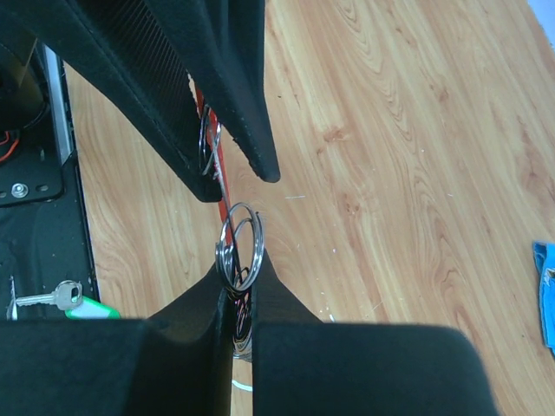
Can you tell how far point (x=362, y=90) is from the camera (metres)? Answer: Approximately 0.482 m
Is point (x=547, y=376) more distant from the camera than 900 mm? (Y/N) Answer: N
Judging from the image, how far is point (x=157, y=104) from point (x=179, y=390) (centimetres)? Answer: Approximately 6.9 cm
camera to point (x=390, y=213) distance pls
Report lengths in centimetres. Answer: Approximately 43.7 cm
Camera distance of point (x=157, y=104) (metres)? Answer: Approximately 0.092 m
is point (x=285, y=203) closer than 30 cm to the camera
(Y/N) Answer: N
